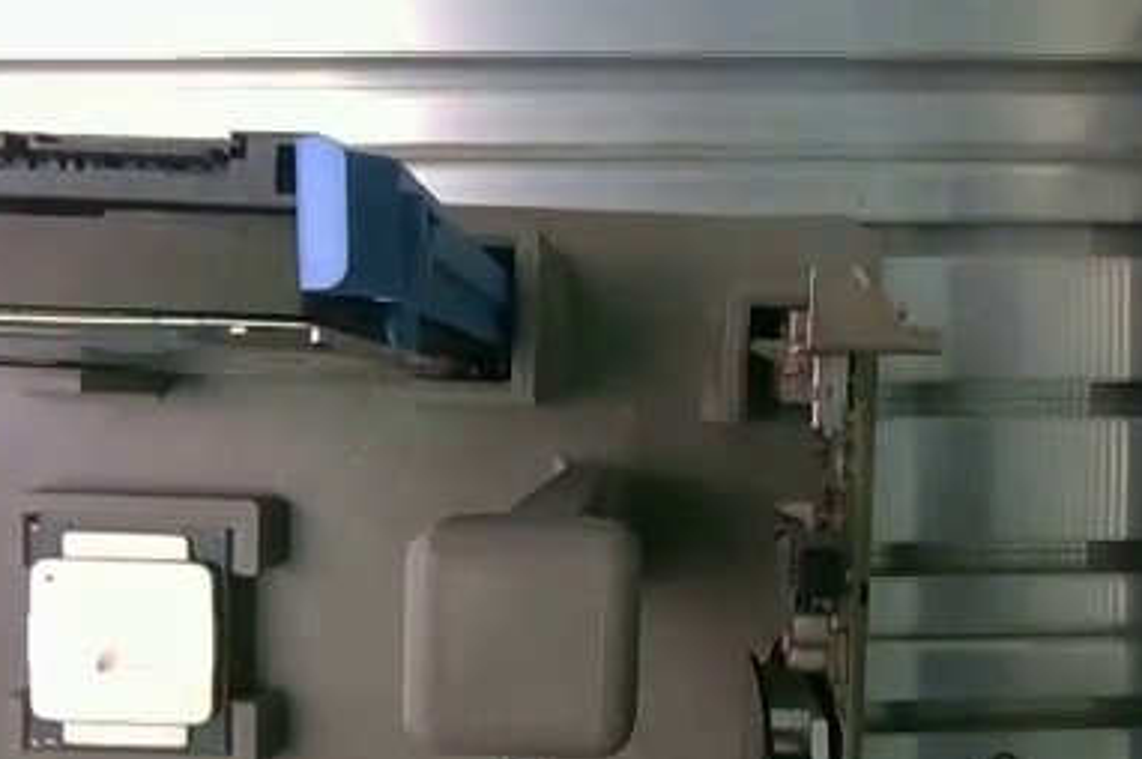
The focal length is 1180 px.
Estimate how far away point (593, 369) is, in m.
0.28
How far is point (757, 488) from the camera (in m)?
0.29
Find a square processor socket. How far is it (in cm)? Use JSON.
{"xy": [121, 632], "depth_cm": 26.7}
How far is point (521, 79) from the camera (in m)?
0.29
